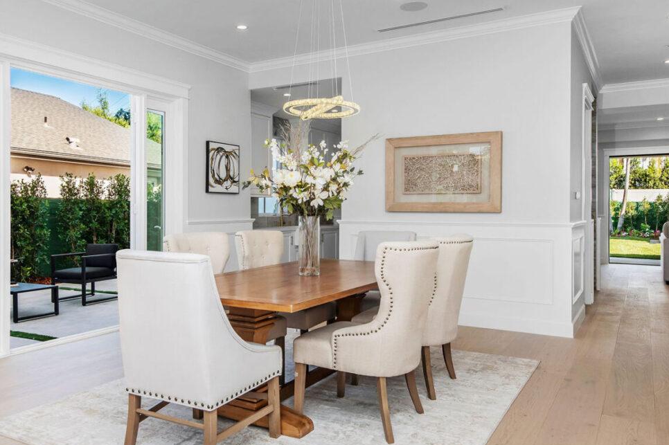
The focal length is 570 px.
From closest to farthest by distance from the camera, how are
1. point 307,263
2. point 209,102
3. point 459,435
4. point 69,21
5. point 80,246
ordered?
point 459,435, point 307,263, point 69,21, point 209,102, point 80,246

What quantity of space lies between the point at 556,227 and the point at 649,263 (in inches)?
353

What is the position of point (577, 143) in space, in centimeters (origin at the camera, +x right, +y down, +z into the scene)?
(233, -77, 574)

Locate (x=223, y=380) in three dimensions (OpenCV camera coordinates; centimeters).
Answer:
(-45, 64, 227)

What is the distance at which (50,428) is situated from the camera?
8.94ft

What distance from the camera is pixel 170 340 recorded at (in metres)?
2.25

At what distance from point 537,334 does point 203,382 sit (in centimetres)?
368

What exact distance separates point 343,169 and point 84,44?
2.65 meters

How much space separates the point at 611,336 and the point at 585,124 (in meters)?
2.41

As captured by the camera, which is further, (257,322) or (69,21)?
(69,21)

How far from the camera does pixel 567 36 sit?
4.97 m

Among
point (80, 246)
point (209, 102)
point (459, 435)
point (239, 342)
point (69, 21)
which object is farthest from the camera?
point (80, 246)

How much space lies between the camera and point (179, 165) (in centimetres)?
561

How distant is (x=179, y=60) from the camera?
554 centimetres

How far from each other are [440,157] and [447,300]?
251cm

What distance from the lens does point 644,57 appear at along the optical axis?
6.49 meters

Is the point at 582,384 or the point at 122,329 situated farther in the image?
the point at 582,384

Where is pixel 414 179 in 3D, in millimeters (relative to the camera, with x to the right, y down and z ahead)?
(761, -419, 5631)

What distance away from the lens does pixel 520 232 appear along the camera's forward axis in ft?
17.1

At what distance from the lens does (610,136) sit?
35.8 ft

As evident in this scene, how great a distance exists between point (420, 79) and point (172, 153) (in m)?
2.55

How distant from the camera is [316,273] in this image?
3.48 m

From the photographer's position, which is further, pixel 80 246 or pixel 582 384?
pixel 80 246
